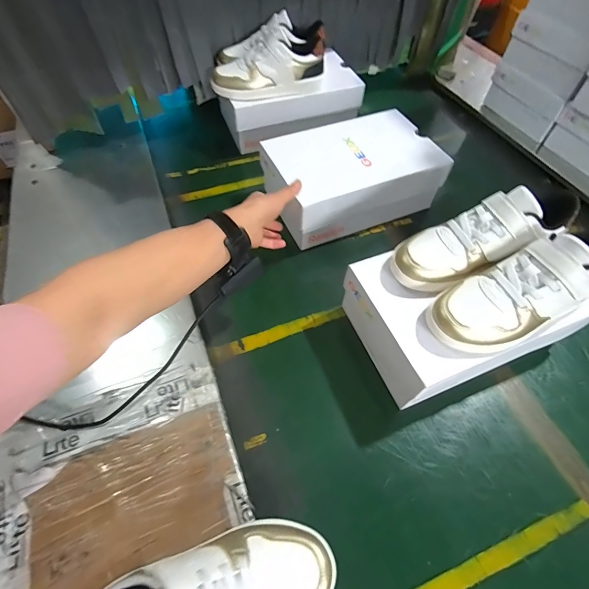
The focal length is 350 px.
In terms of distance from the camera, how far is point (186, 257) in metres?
0.366

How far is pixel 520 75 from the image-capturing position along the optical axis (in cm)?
77.6

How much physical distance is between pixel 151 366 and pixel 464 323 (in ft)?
1.330

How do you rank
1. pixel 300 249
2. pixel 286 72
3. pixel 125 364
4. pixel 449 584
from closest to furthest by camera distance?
pixel 449 584 < pixel 125 364 < pixel 300 249 < pixel 286 72

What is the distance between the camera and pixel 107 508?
38.3cm

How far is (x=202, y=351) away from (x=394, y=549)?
0.334 meters

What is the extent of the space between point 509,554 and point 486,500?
53 millimetres

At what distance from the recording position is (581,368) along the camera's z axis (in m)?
0.529

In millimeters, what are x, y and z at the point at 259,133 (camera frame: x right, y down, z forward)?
(-77, -351, 751)

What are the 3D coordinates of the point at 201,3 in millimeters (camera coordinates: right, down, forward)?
(-179, -558, 663)

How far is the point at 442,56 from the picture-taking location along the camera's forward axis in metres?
0.961

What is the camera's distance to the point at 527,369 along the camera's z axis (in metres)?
0.511

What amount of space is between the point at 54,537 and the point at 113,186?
1.924ft

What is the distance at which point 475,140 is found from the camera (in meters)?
0.890

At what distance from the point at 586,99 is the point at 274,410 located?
0.834m

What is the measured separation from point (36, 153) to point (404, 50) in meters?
0.918

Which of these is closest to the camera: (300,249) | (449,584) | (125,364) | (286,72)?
(449,584)

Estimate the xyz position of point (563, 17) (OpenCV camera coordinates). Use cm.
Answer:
(52.4, -54.0, 67.3)

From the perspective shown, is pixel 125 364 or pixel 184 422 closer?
pixel 184 422

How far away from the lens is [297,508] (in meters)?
0.406

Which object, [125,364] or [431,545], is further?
[125,364]

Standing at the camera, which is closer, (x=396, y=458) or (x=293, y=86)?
(x=396, y=458)

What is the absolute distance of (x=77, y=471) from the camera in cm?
40.1
